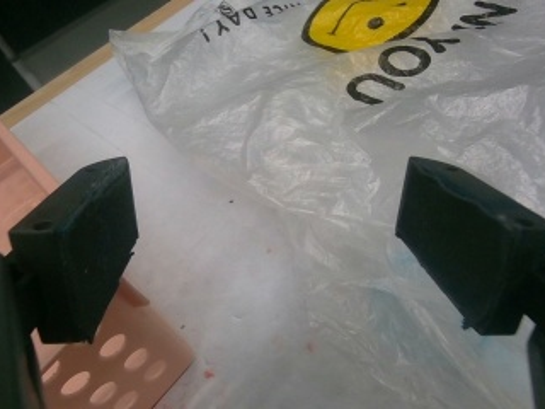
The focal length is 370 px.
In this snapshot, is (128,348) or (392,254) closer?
(128,348)

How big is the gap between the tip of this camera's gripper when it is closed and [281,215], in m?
0.099

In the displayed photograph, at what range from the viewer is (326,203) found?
20.3 cm

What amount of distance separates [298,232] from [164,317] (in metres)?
0.081

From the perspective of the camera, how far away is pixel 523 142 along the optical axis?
0.199 meters

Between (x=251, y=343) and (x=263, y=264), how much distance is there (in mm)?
40

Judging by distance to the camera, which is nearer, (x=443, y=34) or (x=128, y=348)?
(x=128, y=348)

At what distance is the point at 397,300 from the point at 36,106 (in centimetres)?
43.3

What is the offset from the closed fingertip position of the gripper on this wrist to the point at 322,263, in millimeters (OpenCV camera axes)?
(26, 33, 73)

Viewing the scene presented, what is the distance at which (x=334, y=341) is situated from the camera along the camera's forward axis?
0.514 feet

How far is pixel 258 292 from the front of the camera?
0.180m

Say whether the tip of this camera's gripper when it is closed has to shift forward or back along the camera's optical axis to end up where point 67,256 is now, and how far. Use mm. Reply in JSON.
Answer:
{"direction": "back", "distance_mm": 38}

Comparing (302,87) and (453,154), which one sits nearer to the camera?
(453,154)

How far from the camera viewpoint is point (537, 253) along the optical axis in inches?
2.90

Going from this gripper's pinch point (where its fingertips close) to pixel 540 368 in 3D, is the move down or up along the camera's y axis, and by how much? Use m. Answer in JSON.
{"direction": "down", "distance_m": 0.034}

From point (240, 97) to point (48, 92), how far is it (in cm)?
28.6

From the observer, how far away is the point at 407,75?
9.88 inches

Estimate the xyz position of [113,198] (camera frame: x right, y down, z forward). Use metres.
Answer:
(-0.040, -0.002, 0.091)

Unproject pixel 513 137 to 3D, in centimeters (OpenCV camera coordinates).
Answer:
(12.7, -3.6, 20.2)

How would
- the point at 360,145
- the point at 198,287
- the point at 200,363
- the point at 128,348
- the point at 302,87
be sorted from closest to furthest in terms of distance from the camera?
the point at 128,348 < the point at 200,363 < the point at 198,287 < the point at 360,145 < the point at 302,87

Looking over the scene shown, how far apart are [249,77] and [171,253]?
0.162 metres

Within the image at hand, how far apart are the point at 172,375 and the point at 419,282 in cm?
11.4

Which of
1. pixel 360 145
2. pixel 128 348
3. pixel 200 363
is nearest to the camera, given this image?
pixel 128 348

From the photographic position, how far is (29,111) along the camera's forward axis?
0.401 meters

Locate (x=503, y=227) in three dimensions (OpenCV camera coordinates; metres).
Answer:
(0.045, 0.004, 0.075)

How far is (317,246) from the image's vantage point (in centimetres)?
18.8

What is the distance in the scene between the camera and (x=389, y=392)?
14.1cm
